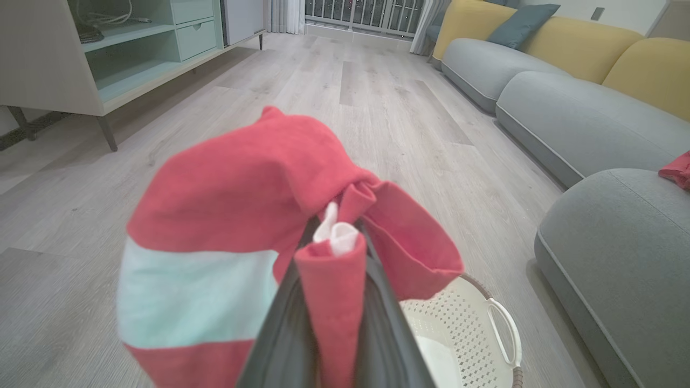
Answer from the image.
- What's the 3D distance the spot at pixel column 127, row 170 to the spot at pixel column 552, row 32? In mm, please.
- About 2979 millimetres.
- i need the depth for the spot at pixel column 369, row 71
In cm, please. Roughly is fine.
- It's about 247 centimetres away.
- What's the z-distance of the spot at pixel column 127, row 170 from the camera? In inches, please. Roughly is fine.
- It's about 34 inches away.
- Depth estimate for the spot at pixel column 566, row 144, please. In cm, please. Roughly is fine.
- I'd estimate 113 centimetres.
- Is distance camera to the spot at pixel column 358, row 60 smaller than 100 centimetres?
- no
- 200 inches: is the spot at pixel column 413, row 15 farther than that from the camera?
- no
